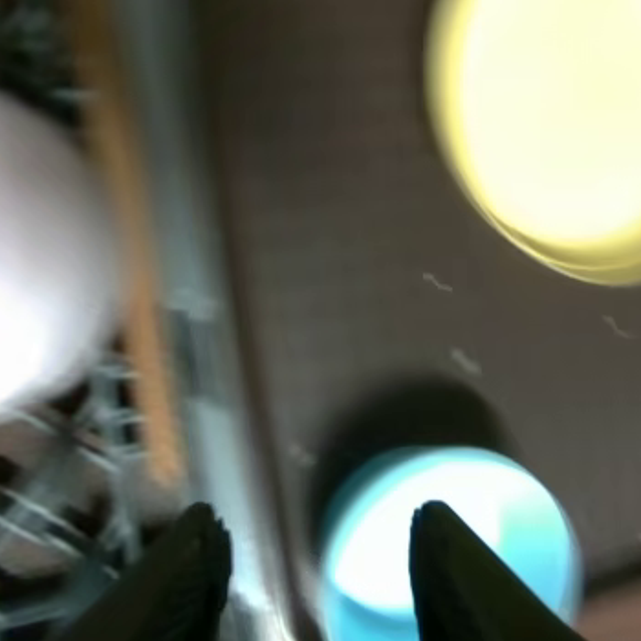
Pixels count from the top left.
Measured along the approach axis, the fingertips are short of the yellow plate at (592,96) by 26.2 cm.
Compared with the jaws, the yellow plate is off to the right.
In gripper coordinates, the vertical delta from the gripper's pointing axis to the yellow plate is 4.3 cm up.
